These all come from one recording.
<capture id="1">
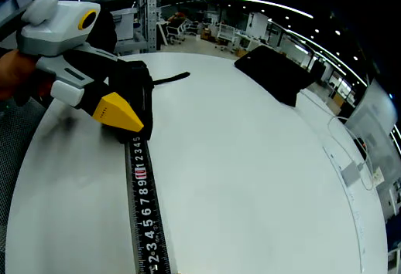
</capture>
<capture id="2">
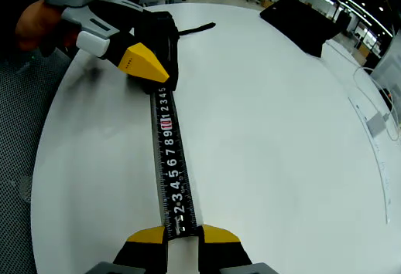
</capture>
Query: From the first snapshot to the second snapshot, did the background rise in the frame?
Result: Yes.
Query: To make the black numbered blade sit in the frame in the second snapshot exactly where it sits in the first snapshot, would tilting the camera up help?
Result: Yes.
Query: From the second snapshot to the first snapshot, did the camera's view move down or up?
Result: Up.
